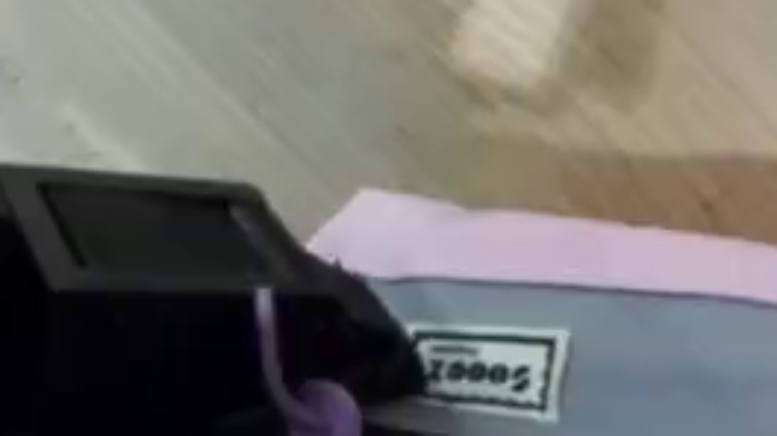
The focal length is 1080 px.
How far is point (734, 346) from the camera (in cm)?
22.0
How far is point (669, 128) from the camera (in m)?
0.25
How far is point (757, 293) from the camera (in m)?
0.22
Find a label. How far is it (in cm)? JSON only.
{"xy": [492, 366], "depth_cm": 23.0}
